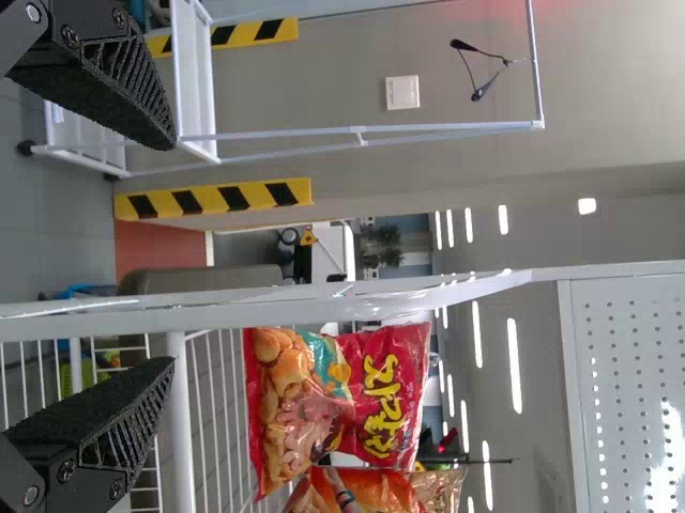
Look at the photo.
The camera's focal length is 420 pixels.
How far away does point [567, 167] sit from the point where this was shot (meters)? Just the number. 1.45
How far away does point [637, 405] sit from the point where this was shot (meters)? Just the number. 0.48
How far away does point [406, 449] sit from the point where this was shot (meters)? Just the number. 0.46
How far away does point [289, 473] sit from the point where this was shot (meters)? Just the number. 0.40
